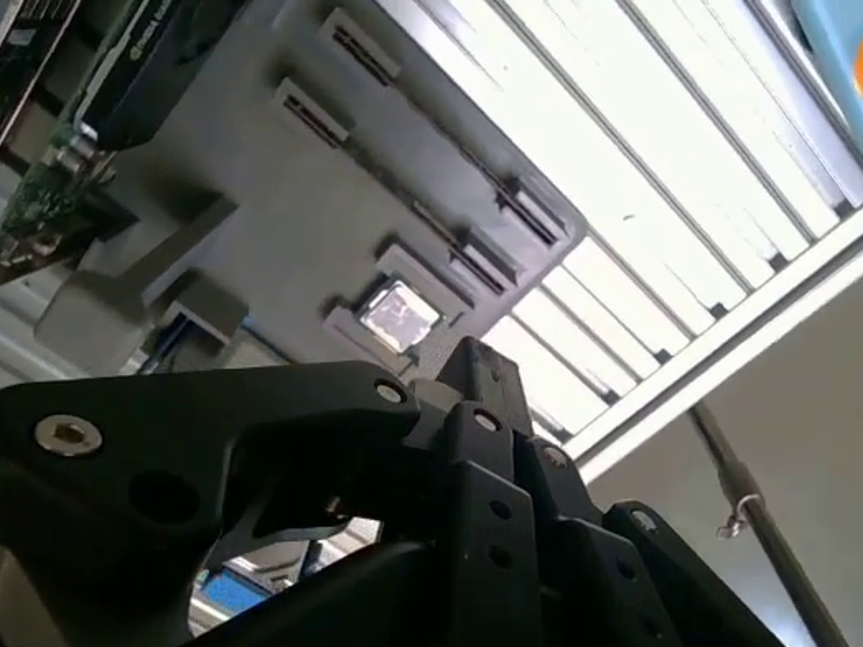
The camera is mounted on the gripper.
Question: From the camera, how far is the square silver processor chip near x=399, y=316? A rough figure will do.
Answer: About 35 centimeters.

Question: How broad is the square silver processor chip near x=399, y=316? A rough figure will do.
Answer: About 3 centimeters.

